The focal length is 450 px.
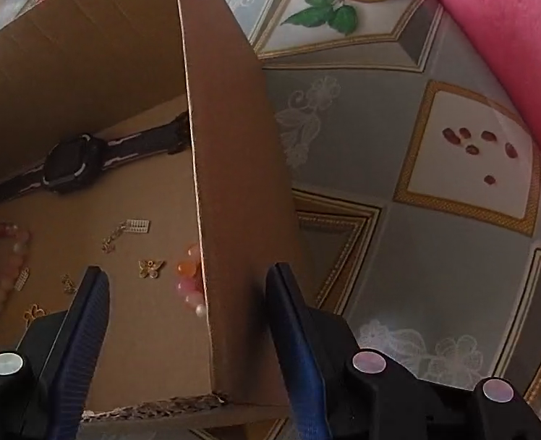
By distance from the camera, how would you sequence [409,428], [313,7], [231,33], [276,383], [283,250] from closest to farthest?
[409,428], [276,383], [283,250], [231,33], [313,7]

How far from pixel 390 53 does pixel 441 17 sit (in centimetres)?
4.2

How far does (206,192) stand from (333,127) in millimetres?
105

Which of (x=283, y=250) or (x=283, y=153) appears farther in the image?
(x=283, y=153)

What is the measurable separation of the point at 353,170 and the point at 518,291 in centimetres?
8.5

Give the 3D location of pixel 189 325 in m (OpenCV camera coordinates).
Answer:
(-0.034, 0.047, 0.190)

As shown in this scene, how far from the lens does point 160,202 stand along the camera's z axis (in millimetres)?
222

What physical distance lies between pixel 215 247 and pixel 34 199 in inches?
8.37

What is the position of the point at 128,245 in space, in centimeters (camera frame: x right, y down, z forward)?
(-7.2, 1.4, 21.9)

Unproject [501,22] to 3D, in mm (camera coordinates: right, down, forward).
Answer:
(116, -89, 179)

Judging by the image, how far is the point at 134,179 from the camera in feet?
0.775

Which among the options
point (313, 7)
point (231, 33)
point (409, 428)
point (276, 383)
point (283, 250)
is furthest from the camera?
point (313, 7)

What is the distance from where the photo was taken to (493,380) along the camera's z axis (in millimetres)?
76

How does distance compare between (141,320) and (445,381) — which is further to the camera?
(141,320)

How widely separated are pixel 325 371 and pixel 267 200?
0.271 ft

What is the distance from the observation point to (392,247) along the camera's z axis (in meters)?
0.165

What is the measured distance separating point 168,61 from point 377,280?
0.162 m

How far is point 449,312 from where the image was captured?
145 mm

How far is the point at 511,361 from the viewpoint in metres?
0.127

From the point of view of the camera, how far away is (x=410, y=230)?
163 mm

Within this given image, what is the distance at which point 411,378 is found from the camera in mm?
77

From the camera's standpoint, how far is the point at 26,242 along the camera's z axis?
9.71 inches

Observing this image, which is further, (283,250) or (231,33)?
(231,33)
